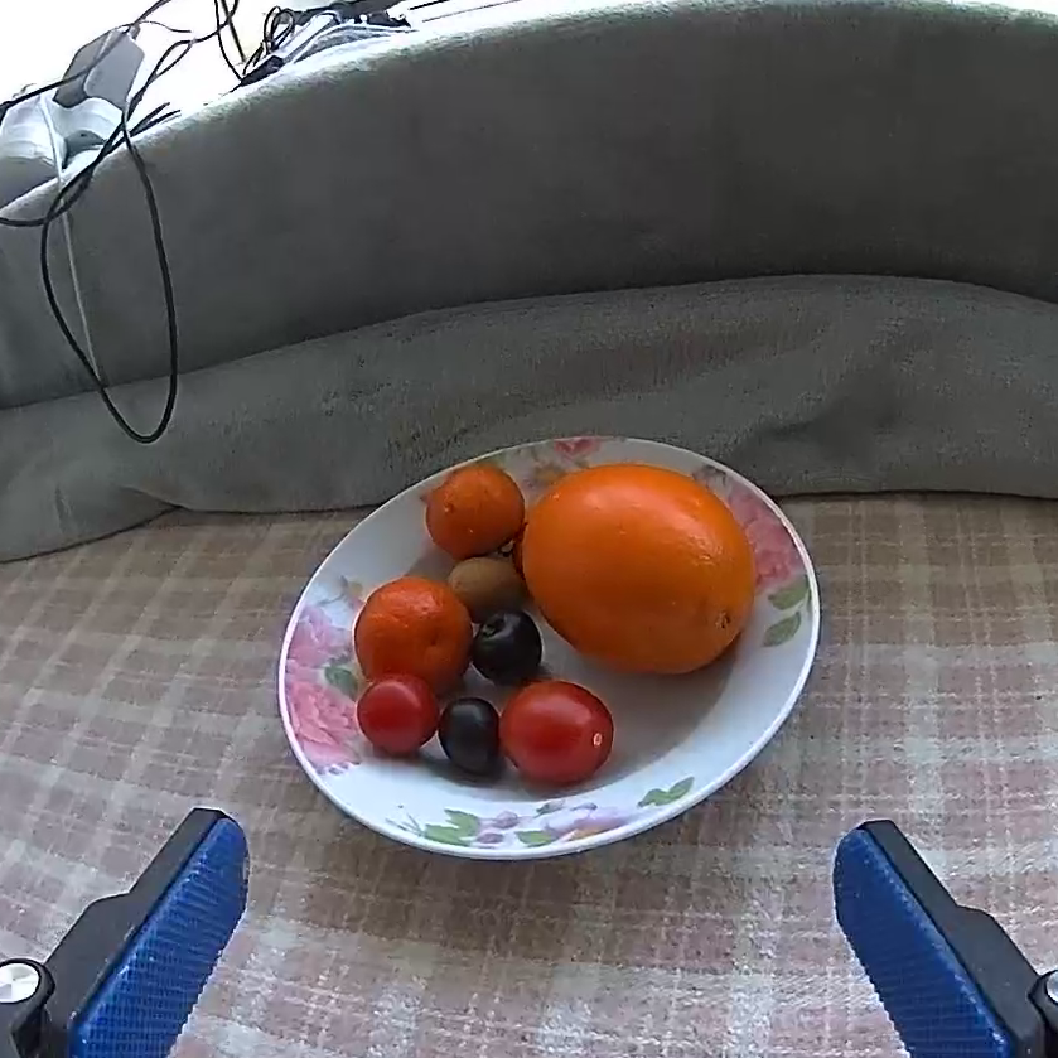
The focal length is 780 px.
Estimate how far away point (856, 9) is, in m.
0.204
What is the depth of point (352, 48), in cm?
28.0
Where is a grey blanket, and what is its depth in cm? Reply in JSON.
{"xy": [695, 215], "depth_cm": 28.2}
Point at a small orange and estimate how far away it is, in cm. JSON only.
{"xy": [415, 629], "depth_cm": 24.7}
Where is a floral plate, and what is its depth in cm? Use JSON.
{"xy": [689, 732], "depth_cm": 22.2}
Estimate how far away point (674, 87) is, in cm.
24.4
